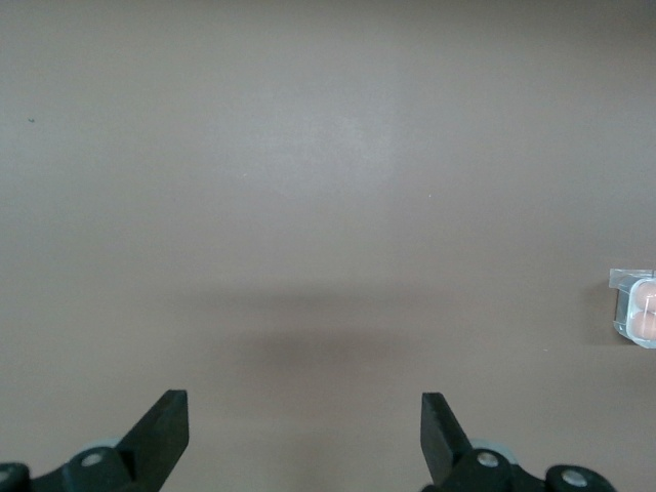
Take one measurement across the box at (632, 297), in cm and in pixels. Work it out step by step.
Actual size ~ 10.9 cm
Opposite edges: (632, 270), (632, 340)
Size in pixels = 340 - 270 = 70 px
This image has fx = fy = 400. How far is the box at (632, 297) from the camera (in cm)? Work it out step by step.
Depth = focal length * actual size / size in pixels = 400 * 10.9 / 70 = 62.3 cm
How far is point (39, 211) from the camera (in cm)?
58.0
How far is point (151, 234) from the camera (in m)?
0.588
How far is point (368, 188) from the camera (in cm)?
58.8
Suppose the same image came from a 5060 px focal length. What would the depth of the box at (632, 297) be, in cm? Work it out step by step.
Depth = focal length * actual size / size in pixels = 5060 * 10.9 / 70 = 787.9 cm
